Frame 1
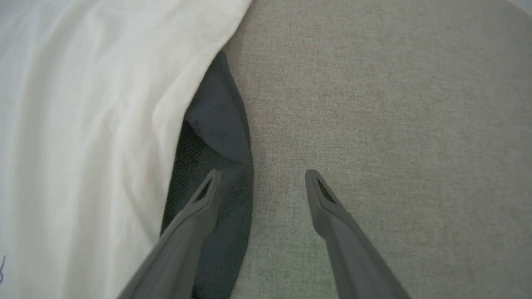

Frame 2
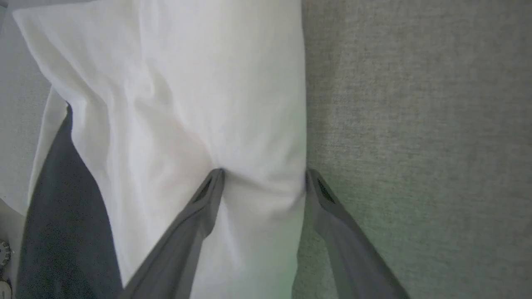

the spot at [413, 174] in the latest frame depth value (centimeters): 9.4
